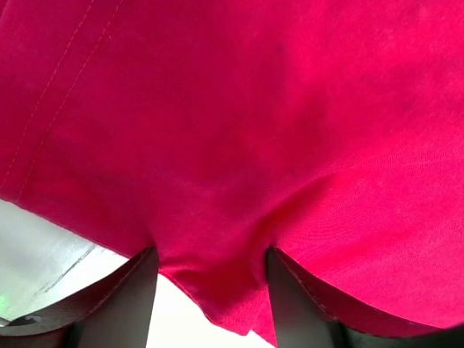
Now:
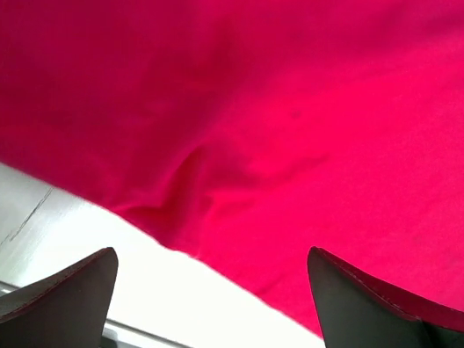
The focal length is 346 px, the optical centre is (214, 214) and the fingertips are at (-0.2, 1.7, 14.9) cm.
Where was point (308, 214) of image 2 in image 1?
[377, 289]
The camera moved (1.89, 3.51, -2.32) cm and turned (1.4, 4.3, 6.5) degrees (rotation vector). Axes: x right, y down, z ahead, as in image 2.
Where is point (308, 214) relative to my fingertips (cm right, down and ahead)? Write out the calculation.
Match in image 1: (377, 289)
Lens distortion: small
With the camera's turn undone = (377, 289) rotated by (-1.4, -4.3, -6.5) degrees = (355, 278)
Shift in y = 278 - 214 = 64 px
Pixels from centre = 278 - 214 = 64 px
Depth = (focal length * move down - pixels from centre * move ahead) / shift = (346 * 3.51 - 64 * (-2.32)) / 64 = (1214.46 - (-148.48)) / 64 = 1362.94 / 64 = 21.3 cm
Right of the camera = (x - centre x) * depth / focal length = (308 - 214) * 21.3 / 346 = 5.8 cm
Down from the camera = (y - centre y) * depth / focal length = (214 - 214) * 21.3 / 346 = 0.0 cm
From the fingertips = (right, down, depth) - fingertips = (5.8, 0.0, 21.3) - (-0.2, 1.7, 14.9) = (6.0, -1.7, 6.4) cm
Between the fingers? no
